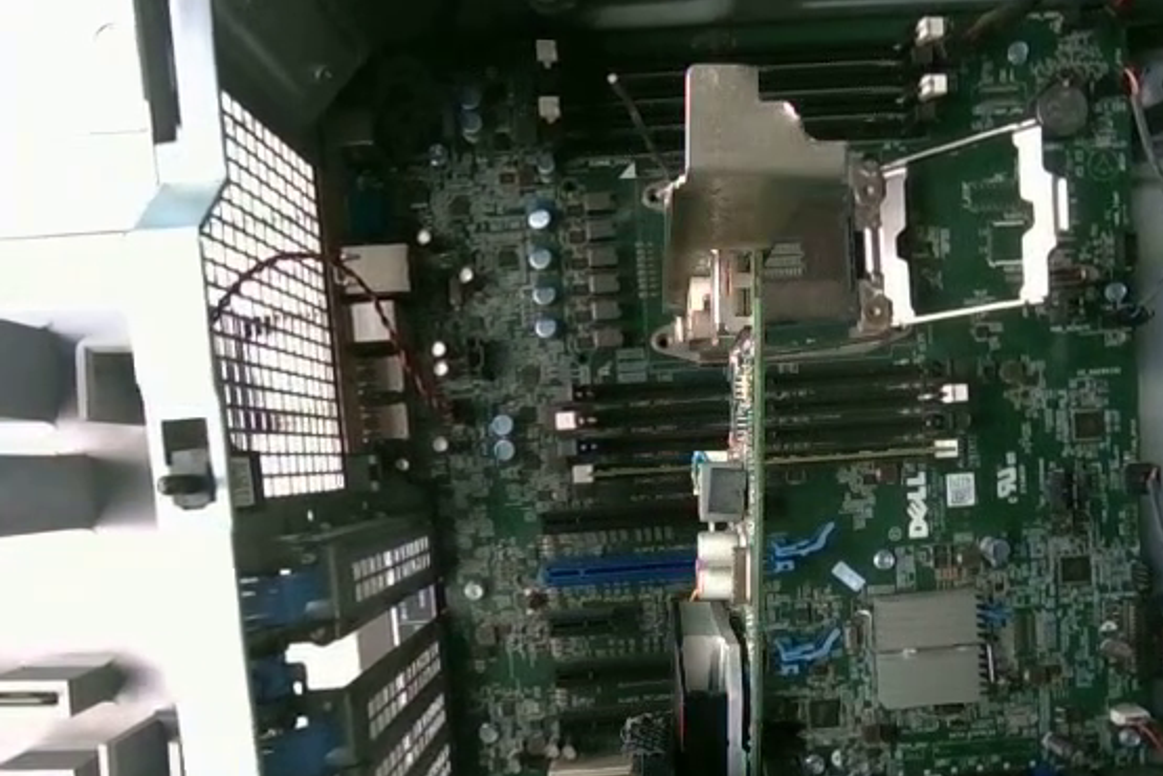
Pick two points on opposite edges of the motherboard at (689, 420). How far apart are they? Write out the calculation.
Physical span: about 28.9 cm
Opposite edges: (415, 438), (1135, 393)
Span in pixels = sqrt((1135 - 415)^2 + (438 - 393)^2) = 721 px
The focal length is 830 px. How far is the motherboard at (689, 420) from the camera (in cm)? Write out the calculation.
Depth = focal length * physical span / span in pixels = 830 * 28.9 / 721 = 33.3 cm
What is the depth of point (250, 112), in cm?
23.8
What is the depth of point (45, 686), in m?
0.319
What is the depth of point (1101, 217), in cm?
32.6
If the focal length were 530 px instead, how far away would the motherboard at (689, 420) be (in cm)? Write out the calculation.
Depth = focal length * physical span / span in pixels = 530 * 28.9 / 721 = 21.2 cm
